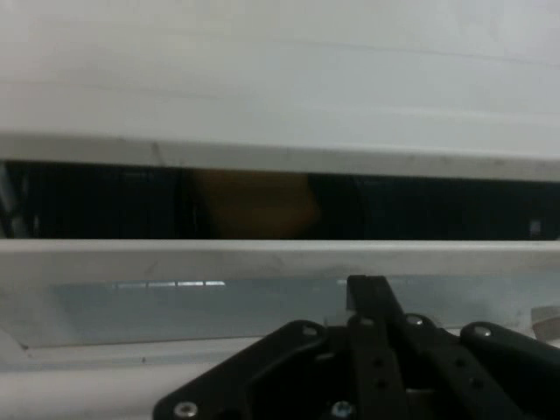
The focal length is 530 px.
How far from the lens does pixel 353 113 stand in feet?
0.677

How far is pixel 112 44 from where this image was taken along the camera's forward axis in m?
0.196

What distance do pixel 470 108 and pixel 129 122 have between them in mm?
137

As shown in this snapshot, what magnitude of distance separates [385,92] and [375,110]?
0.038ft

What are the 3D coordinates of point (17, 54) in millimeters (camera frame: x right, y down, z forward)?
(-91, -54, 185)

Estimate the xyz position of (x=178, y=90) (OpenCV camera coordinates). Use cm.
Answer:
(-3.7, -4.3, 19.3)

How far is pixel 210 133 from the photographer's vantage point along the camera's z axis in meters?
0.187

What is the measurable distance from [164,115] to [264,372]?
0.106m

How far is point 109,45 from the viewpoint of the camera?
7.71 inches

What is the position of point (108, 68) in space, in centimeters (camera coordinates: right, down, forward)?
(-6.1, -5.0, 19.1)

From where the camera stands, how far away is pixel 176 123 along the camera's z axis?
186 mm

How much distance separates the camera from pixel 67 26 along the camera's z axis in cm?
19.5

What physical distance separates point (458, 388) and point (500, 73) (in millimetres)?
176

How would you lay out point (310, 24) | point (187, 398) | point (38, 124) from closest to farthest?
point (187, 398) < point (38, 124) < point (310, 24)

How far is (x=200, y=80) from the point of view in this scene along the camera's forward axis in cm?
19.8

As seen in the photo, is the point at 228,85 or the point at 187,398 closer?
the point at 187,398

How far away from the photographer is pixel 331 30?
225mm

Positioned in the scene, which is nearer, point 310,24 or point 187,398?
point 187,398

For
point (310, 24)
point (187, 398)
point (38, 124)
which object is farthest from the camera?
point (310, 24)

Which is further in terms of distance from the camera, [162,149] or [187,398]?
[162,149]

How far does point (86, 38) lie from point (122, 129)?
0.042 m

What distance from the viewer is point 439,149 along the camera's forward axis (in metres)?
0.207

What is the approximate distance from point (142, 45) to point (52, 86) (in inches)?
1.44
